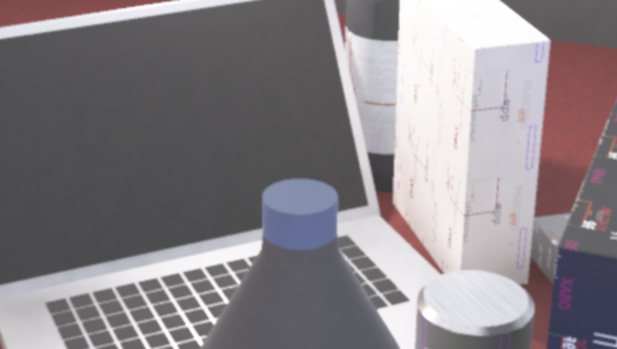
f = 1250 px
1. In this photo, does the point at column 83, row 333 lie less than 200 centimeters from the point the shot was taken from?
Yep
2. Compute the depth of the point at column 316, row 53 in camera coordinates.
Approximately 109.4 centimeters
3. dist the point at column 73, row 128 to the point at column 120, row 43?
Approximately 8.3 centimeters
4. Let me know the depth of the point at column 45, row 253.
Approximately 99.3 centimeters
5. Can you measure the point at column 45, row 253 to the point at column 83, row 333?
Approximately 9.2 centimeters
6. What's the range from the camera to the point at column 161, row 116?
Approximately 103.8 centimeters
